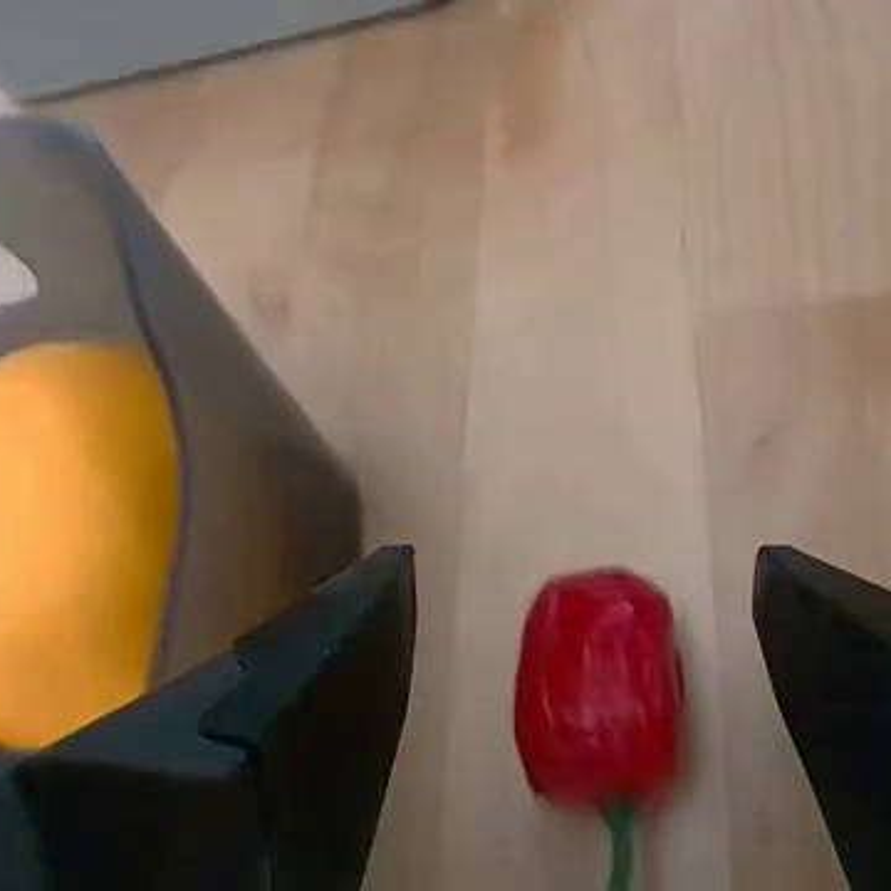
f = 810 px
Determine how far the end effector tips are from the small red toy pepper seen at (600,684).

about 12mm

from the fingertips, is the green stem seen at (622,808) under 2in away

yes

